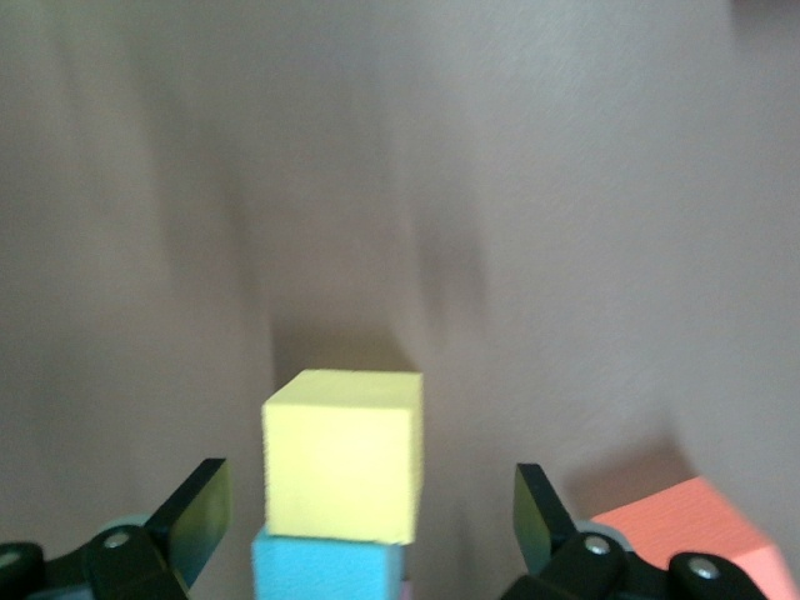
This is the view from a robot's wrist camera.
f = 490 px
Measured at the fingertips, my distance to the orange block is 6.1 inches.
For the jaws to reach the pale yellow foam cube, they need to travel 0.6 inches left, 0.3 inches up and 1.4 inches forward.
